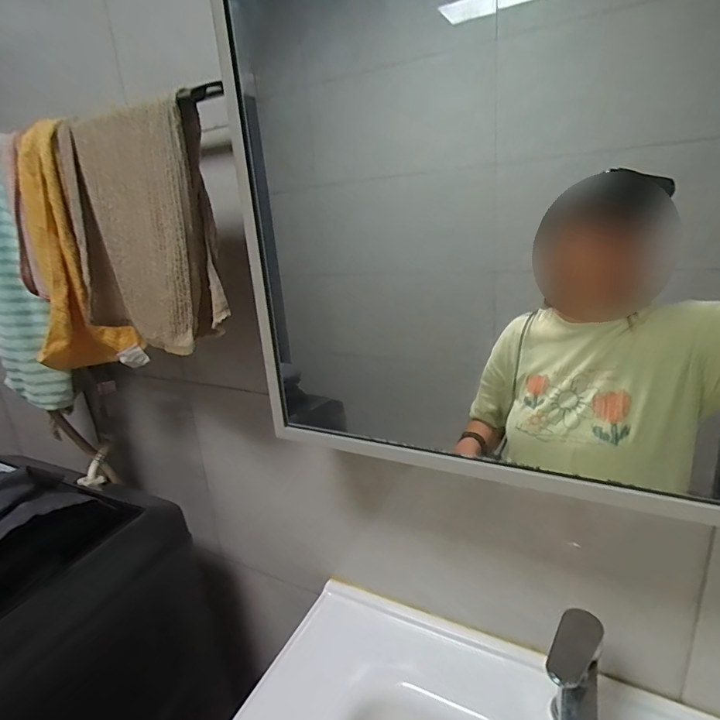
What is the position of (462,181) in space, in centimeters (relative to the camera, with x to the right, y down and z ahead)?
(33.3, -57.9, 145.4)

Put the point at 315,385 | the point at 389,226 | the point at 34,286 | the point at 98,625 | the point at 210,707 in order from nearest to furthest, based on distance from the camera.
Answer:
1. the point at 34,286
2. the point at 98,625
3. the point at 210,707
4. the point at 389,226
5. the point at 315,385

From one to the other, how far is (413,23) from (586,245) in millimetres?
782

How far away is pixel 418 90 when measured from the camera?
4.141ft

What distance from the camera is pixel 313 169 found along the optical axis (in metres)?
1.357

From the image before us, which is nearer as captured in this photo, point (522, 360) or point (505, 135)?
point (522, 360)

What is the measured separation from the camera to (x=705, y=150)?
1.150 metres

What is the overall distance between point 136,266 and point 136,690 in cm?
60.2

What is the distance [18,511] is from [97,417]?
29.0 centimetres

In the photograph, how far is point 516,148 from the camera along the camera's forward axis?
135.0 centimetres

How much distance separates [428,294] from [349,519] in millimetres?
1061

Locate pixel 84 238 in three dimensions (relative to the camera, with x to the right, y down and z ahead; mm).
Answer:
(-290, -127, 470)

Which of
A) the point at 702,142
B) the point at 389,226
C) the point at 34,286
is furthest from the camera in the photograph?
the point at 389,226

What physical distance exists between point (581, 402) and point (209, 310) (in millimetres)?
653

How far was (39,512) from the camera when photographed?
48.6 centimetres

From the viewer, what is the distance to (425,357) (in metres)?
1.829

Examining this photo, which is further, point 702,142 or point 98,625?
point 702,142

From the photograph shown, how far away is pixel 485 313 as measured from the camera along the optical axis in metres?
1.691

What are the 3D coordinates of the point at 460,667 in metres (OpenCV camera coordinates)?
(0.137, 0.420, 0.611)

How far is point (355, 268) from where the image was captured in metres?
1.669

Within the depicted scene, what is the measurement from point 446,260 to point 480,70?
0.597 metres

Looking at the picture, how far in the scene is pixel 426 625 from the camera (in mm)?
672
